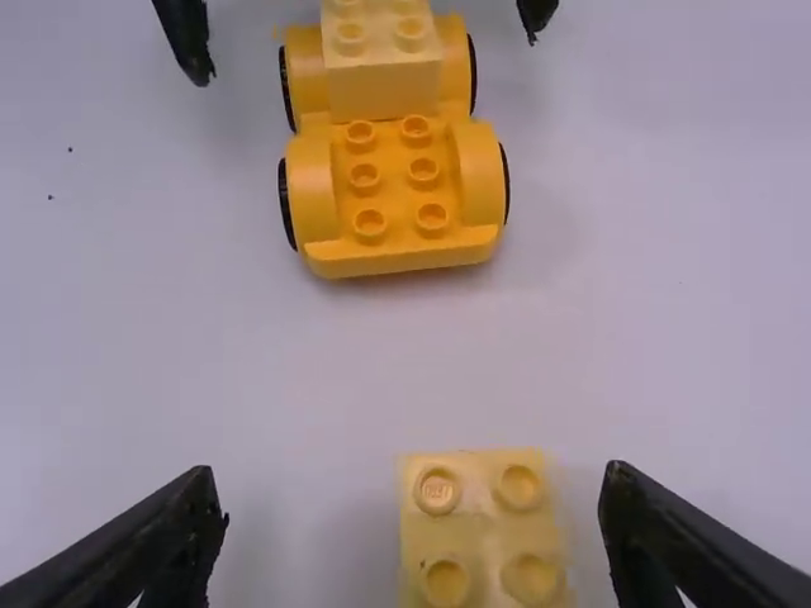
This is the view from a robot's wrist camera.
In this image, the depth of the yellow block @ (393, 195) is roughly 134 millimeters.
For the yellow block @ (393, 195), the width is 55 millimeters.
